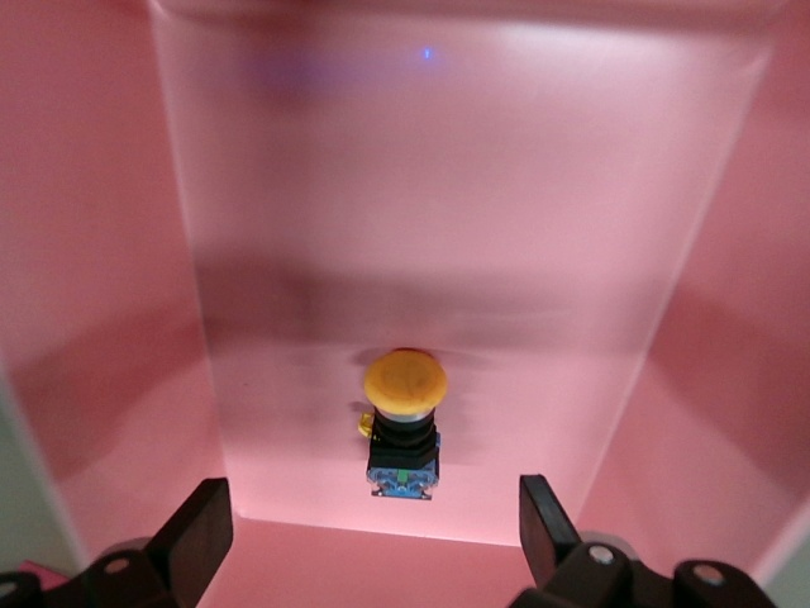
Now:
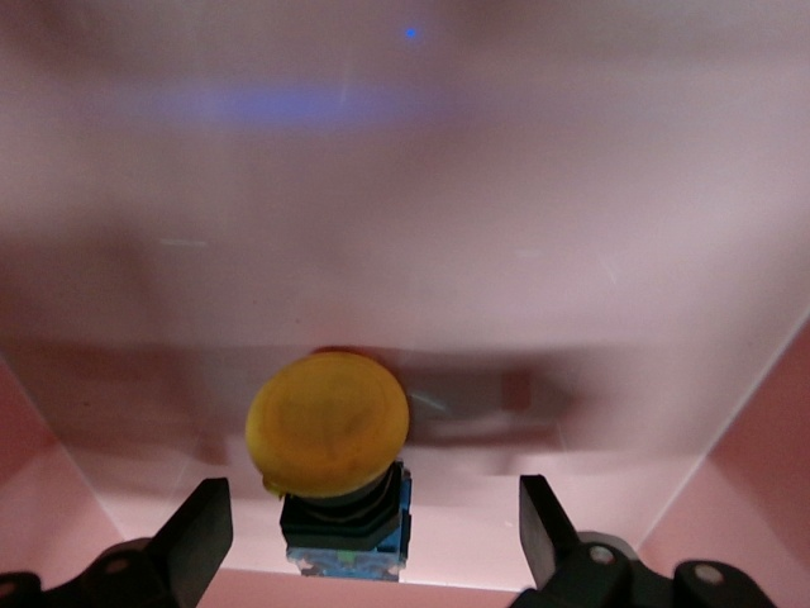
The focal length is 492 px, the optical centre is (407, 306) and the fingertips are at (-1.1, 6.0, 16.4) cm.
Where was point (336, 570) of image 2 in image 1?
[393, 490]
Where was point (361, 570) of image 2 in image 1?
[409, 490]
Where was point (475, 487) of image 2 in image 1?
[478, 448]
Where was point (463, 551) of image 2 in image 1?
[467, 505]
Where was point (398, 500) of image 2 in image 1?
[435, 441]
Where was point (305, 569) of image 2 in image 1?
[374, 491]
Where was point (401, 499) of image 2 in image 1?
[437, 445]
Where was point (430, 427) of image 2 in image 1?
[454, 406]
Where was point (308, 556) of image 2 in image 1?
[379, 477]
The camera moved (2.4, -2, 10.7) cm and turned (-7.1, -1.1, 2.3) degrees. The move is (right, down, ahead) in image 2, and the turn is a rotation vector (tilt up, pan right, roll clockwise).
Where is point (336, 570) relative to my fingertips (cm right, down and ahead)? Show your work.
In image 1: (393, 490)
Lens distortion: small
Corrected for the turn = (393, 490) rotated by (7.1, 1.1, -2.3) degrees = (409, 423)
Disparity in y = 423 - 570 = -147 px
Pixels from centre = 423 - 306 = 117 px
Depth = (focal length * move down - pixels from centre * move ahead) / disparity = (492 * (-2) - 117 * 10.7) / (-147) = (-984 - 1251.9) / (-147) = -2235.9 / (-147) = 15.2 cm
Right of the camera = (x - centre x) * depth / focal length = (336 - 407) * 15.2 / 492 = -2.2 cm
Down from the camera = (y - centre y) * depth / focal length = (570 - 306) * 15.2 / 492 = 8.2 cm
Offset = (right, down, depth) - fingertips = (-2.2, 8.2, 15.2) - (-1.1, 6.0, 16.4) = (-1.1, 2.2, -1.2) cm
Would closing now pinch that exact spot? no
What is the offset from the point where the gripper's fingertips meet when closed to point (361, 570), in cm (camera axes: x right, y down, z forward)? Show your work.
In image 1: (409, 490)
Lens distortion: small
Corrected for the turn = (409, 490) rotated by (7.1, 1.1, -2.3) degrees = (424, 423)
Disparity in y = 423 - 570 = -147 px
Pixels from centre = 423 - 306 = 117 px
Depth = (focal length * move down - pixels from centre * move ahead) / disparity = (492 * (-2) - 117 * 10.7) / (-147) = (-984 - 1251.9) / (-147) = -2235.9 / (-147) = 15.2 cm
Right of the camera ≈ -1.5 cm
Down from the camera ≈ 8.3 cm
Offset = (right, down, depth) - fingertips = (-1.5, 8.3, 15.2) - (-1.1, 6.0, 16.4) = (-0.4, 2.3, -1.2) cm
Would closing now pinch that exact spot? no
